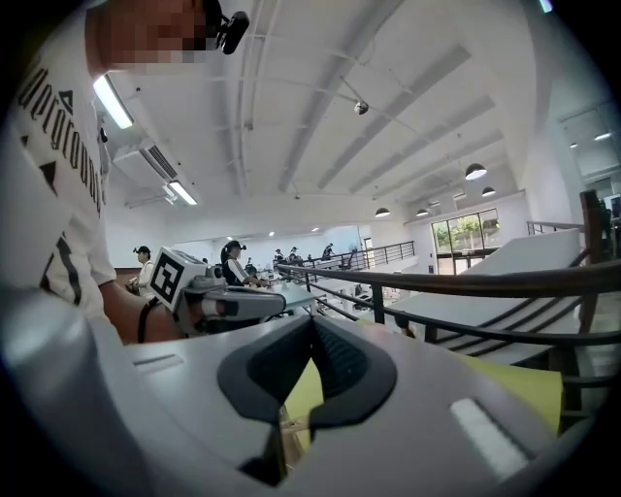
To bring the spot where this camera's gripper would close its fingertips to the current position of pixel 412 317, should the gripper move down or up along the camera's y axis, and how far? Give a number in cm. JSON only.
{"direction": "down", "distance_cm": 37.3}

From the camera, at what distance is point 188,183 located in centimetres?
288.8

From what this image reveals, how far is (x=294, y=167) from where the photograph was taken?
370.8 centimetres

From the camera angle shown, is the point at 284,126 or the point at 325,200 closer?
the point at 284,126

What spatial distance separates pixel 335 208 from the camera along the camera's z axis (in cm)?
572.5

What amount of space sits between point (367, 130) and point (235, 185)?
3901 millimetres

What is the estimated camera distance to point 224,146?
2.39m

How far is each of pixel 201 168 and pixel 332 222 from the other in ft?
14.94

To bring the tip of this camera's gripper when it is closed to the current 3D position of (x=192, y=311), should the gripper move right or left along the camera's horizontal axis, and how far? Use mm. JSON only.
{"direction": "left", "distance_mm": 160}

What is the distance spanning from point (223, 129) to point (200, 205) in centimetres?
301.5

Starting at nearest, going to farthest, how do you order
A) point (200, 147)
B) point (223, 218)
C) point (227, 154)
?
point (200, 147) → point (227, 154) → point (223, 218)

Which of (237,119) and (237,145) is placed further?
(237,145)

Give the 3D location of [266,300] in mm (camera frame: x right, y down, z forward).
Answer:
(-67, 85, 192)

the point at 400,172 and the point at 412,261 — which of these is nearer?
the point at 400,172

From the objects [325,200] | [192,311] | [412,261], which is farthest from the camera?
[412,261]

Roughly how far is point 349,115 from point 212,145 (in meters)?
2.81

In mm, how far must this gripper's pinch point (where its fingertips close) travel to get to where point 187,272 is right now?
178

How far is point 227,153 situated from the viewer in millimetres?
2635

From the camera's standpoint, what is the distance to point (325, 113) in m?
2.07

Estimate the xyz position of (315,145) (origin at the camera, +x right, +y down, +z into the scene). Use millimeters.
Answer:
(39, -2366, 3281)

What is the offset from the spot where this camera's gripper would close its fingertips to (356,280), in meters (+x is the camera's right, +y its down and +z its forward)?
(0.325, 0.248, 0.950)

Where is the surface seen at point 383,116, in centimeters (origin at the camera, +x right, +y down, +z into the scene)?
(151.5, -268.5, 245.2)

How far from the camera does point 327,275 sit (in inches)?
59.64

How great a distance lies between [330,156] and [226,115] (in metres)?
2.88

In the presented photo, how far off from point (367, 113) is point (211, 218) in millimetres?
5139

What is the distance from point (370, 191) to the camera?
19.398 ft

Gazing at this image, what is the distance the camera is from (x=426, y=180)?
496.2 centimetres
